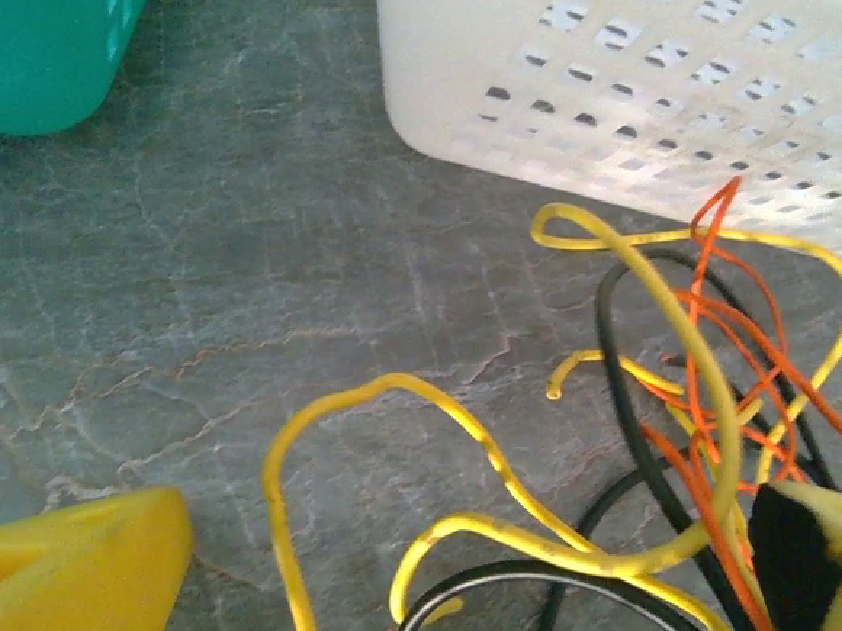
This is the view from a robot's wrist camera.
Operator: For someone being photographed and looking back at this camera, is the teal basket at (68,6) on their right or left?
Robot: right
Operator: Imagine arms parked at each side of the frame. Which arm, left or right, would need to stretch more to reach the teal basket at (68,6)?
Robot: right
